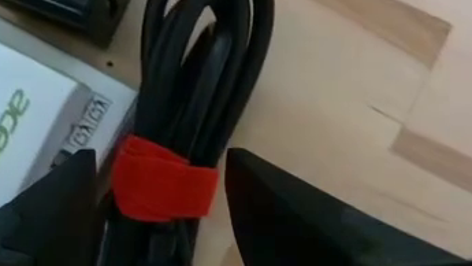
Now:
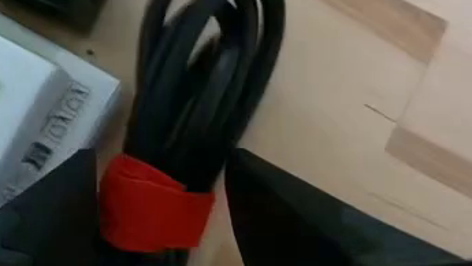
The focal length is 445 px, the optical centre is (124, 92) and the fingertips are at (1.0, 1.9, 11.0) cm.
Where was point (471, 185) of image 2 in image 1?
out of view
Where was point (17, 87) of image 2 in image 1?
[43, 101]
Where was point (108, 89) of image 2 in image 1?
[127, 100]
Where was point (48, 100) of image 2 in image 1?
[72, 113]
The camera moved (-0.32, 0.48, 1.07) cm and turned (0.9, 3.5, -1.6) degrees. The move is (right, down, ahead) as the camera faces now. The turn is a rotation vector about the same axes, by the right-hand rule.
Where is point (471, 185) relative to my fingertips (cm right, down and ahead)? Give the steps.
In image 1: out of view, so can't triangulate
Estimated depth ~ 12.0 cm
Right of the camera ~ 9.5 cm
Down from the camera ~ 2.6 cm
Offset = (right, down, depth) - fingertips = (9.5, 2.6, 12.0) - (1.0, 1.9, 11.0) = (8.5, 0.7, 1.0) cm
If I closed now, would that point be between the fingertips? no
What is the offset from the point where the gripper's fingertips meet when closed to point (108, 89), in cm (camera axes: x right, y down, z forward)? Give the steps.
In image 1: (127, 100)
Lens distortion: small
Without the rotation = (127, 100) rotated by (-0.9, -3.5, 1.6) degrees = (99, 107)
Parallax in y = 107 - 89 = 18 px
Pixels from centre = 107 - 92 = 15 px
Depth = (focal length * move down - pixels from centre * move ahead) / parallax = (445 * 0.48 - 15 * 1.07) / 18 = (213.6 - 16.05) / 18 = 197.55 / 18 = 11.0 cm
Right of the camera = (x - centre x) * depth / focal length = (108 - 124) * 11.0 / 445 = -0.4 cm
Down from the camera = (y - centre y) * depth / focal length = (89 - 92) * 11.0 / 445 = -0.1 cm
Offset = (right, down, depth) - fingertips = (-0.4, -0.1, 11.0) - (1.0, 1.9, 11.0) = (-1.4, -2.0, 0.0) cm
If I closed now, would that point be between the fingertips? no
